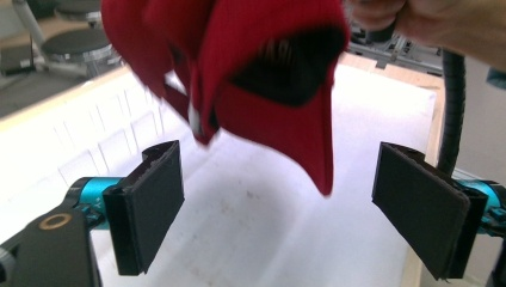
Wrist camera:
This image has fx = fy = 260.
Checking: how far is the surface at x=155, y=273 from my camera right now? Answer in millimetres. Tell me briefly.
It's roughly 231 millimeters from the lens.
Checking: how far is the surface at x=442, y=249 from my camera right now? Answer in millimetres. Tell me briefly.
It's roughly 70 millimeters from the lens.
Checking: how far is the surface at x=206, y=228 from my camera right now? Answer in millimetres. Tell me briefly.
It's roughly 264 millimeters from the lens.
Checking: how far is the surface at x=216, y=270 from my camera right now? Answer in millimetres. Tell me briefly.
It's roughly 234 millimeters from the lens.
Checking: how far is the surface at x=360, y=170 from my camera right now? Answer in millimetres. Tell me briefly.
It's roughly 328 millimeters from the lens.
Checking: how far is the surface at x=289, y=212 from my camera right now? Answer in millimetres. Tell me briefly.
It's roughly 280 millimeters from the lens.
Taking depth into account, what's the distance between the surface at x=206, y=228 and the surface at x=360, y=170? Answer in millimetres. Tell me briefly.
It's about 202 millimeters.
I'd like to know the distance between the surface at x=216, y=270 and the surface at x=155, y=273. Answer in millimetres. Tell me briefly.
~54 millimeters
